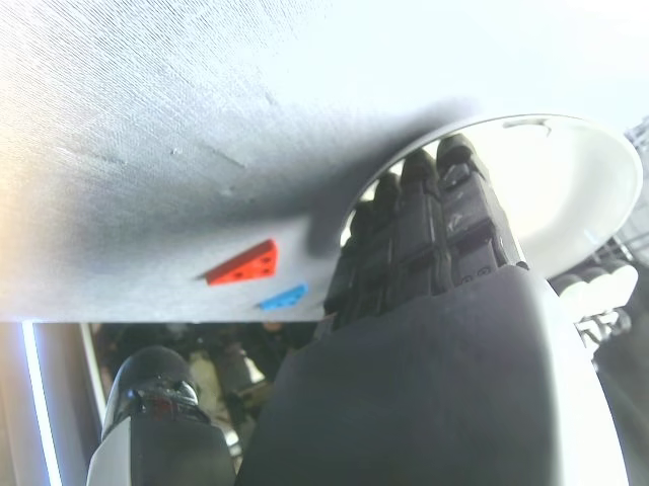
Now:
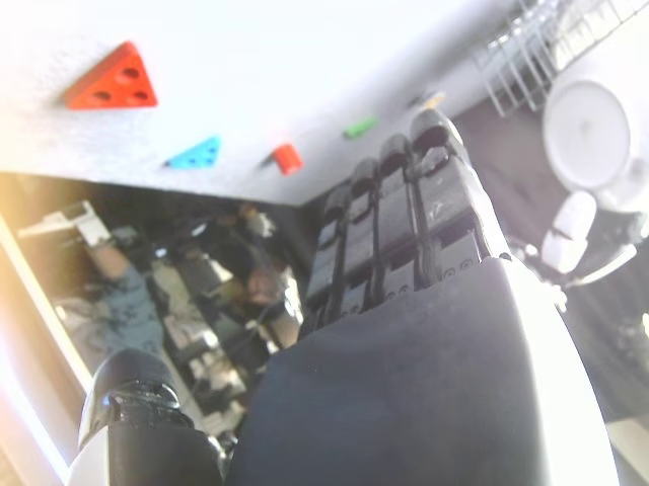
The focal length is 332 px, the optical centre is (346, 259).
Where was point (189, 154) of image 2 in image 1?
[279, 299]
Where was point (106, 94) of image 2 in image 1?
[241, 273]
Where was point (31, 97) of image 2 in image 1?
[182, 277]
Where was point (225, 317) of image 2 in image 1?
[251, 420]
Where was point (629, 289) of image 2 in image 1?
out of view
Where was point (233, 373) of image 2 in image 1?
out of view
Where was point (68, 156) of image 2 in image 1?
[186, 309]
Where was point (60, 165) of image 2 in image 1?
[176, 315]
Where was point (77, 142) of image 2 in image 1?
[198, 299]
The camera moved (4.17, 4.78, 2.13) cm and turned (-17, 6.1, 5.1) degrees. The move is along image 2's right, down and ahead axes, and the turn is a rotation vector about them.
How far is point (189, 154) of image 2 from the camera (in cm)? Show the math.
Same point in image 1: (279, 299)
Lens distortion: small
With the camera's turn undone = (279, 299) rotated by (17, -6.1, -5.1) degrees = (240, 207)
Shift in y = 207 - 154 = 53 px
Pixels from centre = 207 - 259 = -52 px
Depth = (focal length · move down - pixels from centre · move ahead) / shift = (332 · 4.78 - (-52) · 2.13) / 53 = (1586.96 - (-110.76)) / 53 = 1697.72 / 53 = 32.0 cm
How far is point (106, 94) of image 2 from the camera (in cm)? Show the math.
Same point in image 1: (241, 273)
Lens distortion: small
With the camera's turn undone = (241, 273) rotated by (17, -6.1, -5.1) degrees = (194, 183)
Shift in y = 183 - 94 = 89 px
Pixels from centre = 183 - 259 = -76 px
Depth = (focal length · move down - pixels from centre · move ahead) / shift = (332 · 4.78 - (-76) · 2.13) / 89 = (1586.96 - (-161.88)) / 89 = 1748.84 / 89 = 19.6 cm
